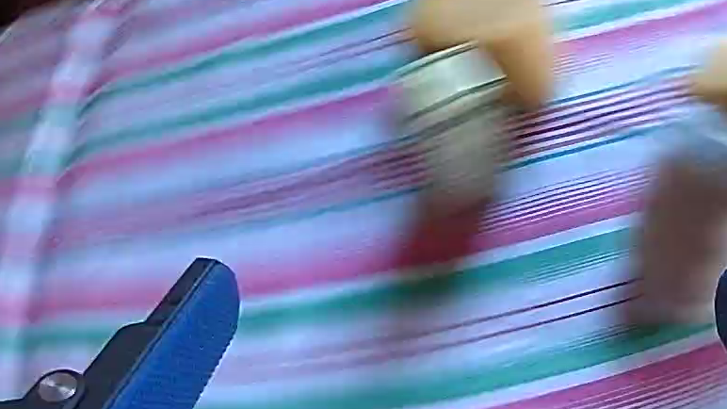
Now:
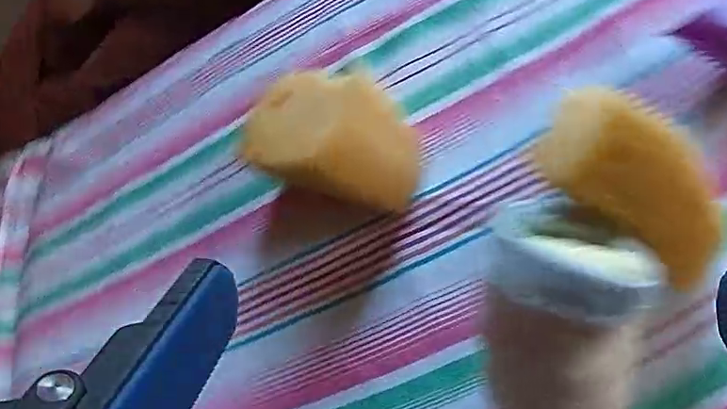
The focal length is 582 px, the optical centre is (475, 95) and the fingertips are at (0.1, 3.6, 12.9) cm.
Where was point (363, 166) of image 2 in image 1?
[516, 66]
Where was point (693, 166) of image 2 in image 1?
out of view
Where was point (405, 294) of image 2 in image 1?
[543, 178]
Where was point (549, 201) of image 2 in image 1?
[710, 110]
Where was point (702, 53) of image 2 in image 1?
out of view
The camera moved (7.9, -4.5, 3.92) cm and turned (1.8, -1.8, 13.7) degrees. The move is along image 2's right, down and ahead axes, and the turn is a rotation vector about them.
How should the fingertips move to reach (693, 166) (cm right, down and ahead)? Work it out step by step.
In image 1: out of view, so can't triangulate
Estimated depth ≈ 16.1 cm
Right of the camera ≈ 6.4 cm
Down from the camera ≈ 2.1 cm
From the fingertips = (right, down, depth) - fingertips = (6.4, 2.1, 16.1) - (0.1, 3.6, 12.9) = (6.3, -1.5, 3.2) cm
Would the fingertips close on that exact spot? no
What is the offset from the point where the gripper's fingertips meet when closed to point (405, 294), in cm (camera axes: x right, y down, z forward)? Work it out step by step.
In image 1: (543, 178)
Lens distortion: small
Without the rotation = (543, 178) rotated by (-1.8, 1.8, -13.7) degrees = (582, 176)
Disparity in x = 582 - 405 = 177 px
Pixels from centre = 582 - 475 = 107 px
Depth = (focal length · move right - pixels from centre · move ahead) / disparity = (582 · 7.9 - 107 · 3.92) / 177 = (4597.8 - 419.44) / 177 = 4178.36 / 177 = 23.6 cm
Right of the camera ≈ -3.0 cm
Down from the camera ≈ 8.5 cm
From the fingertips = (right, down, depth) - fingertips = (-3.0, 8.5, 23.6) - (0.1, 3.6, 12.9) = (-3.1, 4.9, 10.7) cm
Would the fingertips close on that exact spot? no
